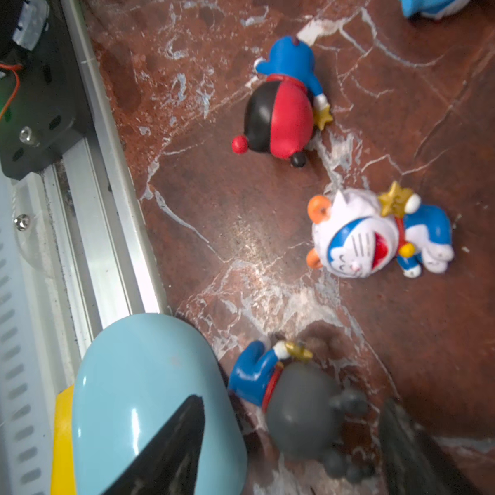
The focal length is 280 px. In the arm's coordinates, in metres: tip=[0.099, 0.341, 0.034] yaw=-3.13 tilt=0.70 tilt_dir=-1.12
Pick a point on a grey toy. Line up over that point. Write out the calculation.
Grey toy: pixel (304, 411)
Going straight down, the gripper lands at: (285, 407)
Error right in the image ≈ 0.006 m
Error up in the image ≈ -0.001 m
Image right, in the arm's axes = (cos(yaw), sin(yaw)) = (cos(-3.13), sin(-3.13)) = (-1.000, -0.012)
Image up, in the arm's axes = (-sin(yaw), cos(yaw)) = (0.012, -1.000)
Move = error right * image right + error up * image up = 0.006 * (-1.000, -0.012) + (-0.001) * (0.012, -1.000) = (-0.006, 0.001) m
Target = tip + move = (0.099, 0.341) + (-0.006, 0.001) = (0.093, 0.342) m
Distance to move = sqrt((-0.006)^2 + 0.001^2) = 0.006 m
Already lined up (within 0.02 m)? 0.006 < 0.02, so yes
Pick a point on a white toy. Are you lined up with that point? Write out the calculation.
White toy: pixel (365, 233)
Going straight down, the gripper lands at: (285, 407)
Error right in the image ≈ 0.029 m
Error up in the image ≈ 0.054 m
Image right, in the arm's axes = (cos(yaw), sin(yaw)) = (cos(-3.13), sin(-3.13)) = (-1.000, -0.012)
Image up, in the arm's axes = (-sin(yaw), cos(yaw)) = (0.012, -1.000)
Move = error right * image right + error up * image up = 0.029 * (-1.000, -0.012) + 0.054 * (0.012, -1.000) = (-0.028, -0.054) m
Target = tip + move = (0.099, 0.341) + (-0.028, -0.054) = (0.071, 0.287) m
Distance to move = sqrt((-0.028)^2 + (-0.054)^2) = 0.061 m
Lined up (within 0.02 m)? 0.061 >= 0.02, so no
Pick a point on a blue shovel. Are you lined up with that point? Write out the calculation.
Blue shovel: pixel (150, 394)
Going straight down, the gripper lands at: (285, 407)
Error right in the image ≈ -0.060 m
Error up in the image ≈ -0.003 m
Image right, in the arm's axes = (cos(yaw), sin(yaw)) = (cos(-3.13), sin(-3.13)) = (-1.000, -0.012)
Image up, in the arm's axes = (-sin(yaw), cos(yaw)) = (0.012, -1.000)
Move = error right * image right + error up * image up = -0.060 * (-1.000, -0.012) + (-0.003) * (0.012, -1.000) = (0.060, 0.004) m
Target = tip + move = (0.099, 0.341) + (0.060, 0.004) = (0.159, 0.345) m
Distance to move = sqrt(0.060^2 + 0.004^2) = 0.060 m
Lined up (within 0.02 m)? 0.060 >= 0.02, so no
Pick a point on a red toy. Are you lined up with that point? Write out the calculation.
Red toy: pixel (278, 116)
Going straight down, the gripper lands at: (285, 407)
Error right in the image ≈ -0.002 m
Error up in the image ≈ 0.098 m
Image right, in the arm's axes = (cos(yaw), sin(yaw)) = (cos(-3.13), sin(-3.13)) = (-1.000, -0.012)
Image up, in the arm's axes = (-sin(yaw), cos(yaw)) = (0.012, -1.000)
Move = error right * image right + error up * image up = -0.002 * (-1.000, -0.012) + 0.098 * (0.012, -1.000) = (0.003, -0.098) m
Target = tip + move = (0.099, 0.341) + (0.003, -0.098) = (0.102, 0.243) m
Distance to move = sqrt(0.003^2 + (-0.098)^2) = 0.098 m
Lined up (within 0.02 m)? 0.098 >= 0.02, so no
